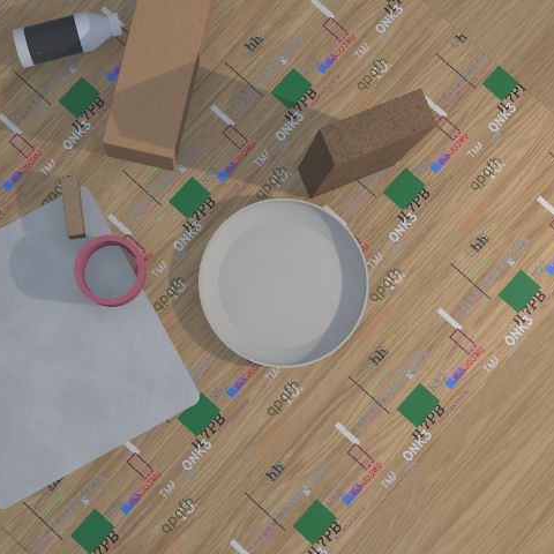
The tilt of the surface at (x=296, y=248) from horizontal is 0 deg.
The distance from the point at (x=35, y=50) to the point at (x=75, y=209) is 22.0 cm.
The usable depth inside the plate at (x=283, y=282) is 2.1 cm.
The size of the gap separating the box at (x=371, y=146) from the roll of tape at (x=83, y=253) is 24.2 cm.
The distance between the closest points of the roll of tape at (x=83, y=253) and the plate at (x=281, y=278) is 7.1 cm.
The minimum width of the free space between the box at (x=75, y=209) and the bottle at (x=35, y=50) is 16.3 cm.
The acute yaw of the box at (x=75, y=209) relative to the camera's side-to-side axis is 82 deg.
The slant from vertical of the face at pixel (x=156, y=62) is 90 deg.
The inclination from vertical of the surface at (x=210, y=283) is 59 deg.
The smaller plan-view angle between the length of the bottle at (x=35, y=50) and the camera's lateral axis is 15 deg.
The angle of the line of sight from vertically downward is 8 deg.
